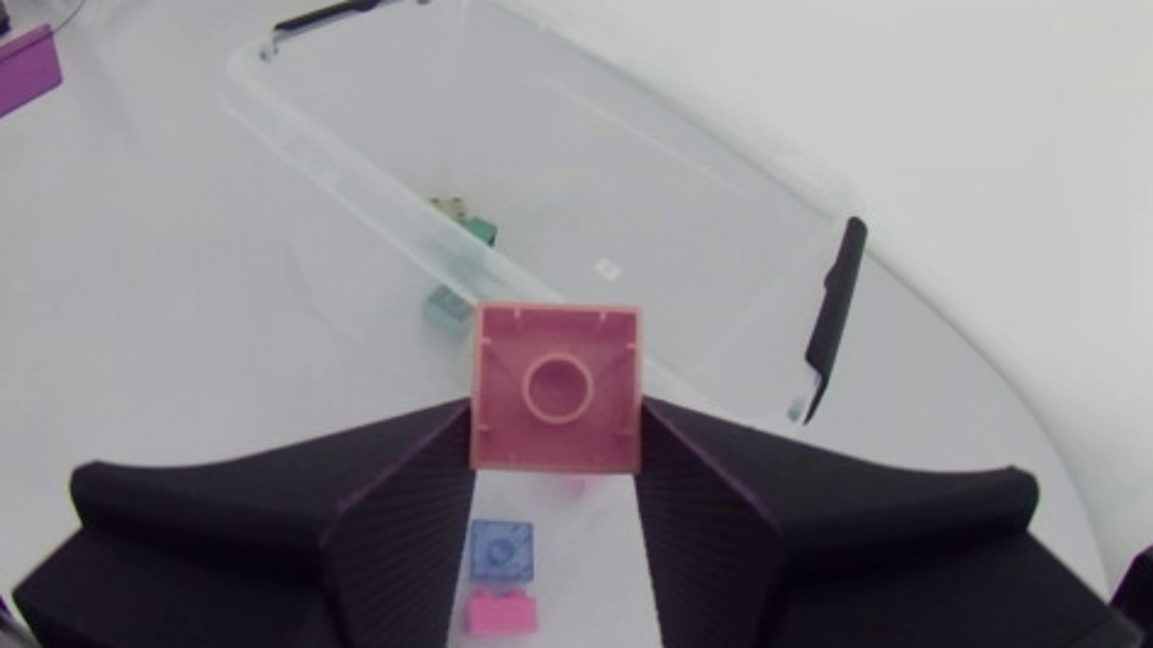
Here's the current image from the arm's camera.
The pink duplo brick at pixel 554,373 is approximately 0.031 m in width.
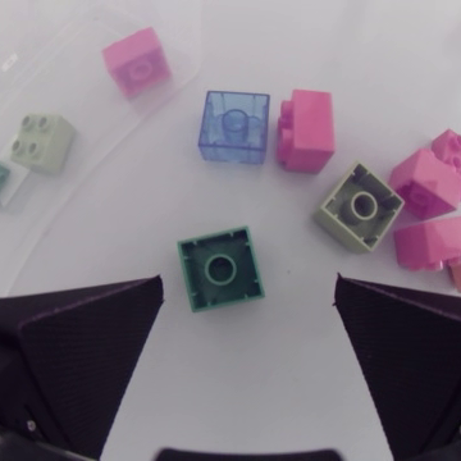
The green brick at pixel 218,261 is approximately 0.031 m in width.
